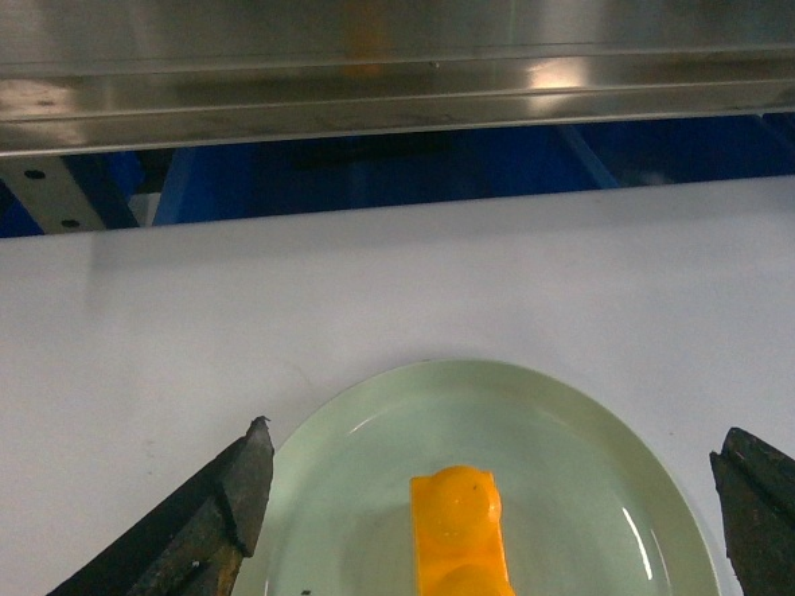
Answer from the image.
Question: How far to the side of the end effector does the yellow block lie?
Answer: left by 3 millimetres

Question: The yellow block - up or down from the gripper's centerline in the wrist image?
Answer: down

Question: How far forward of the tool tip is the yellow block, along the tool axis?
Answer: 35 millimetres

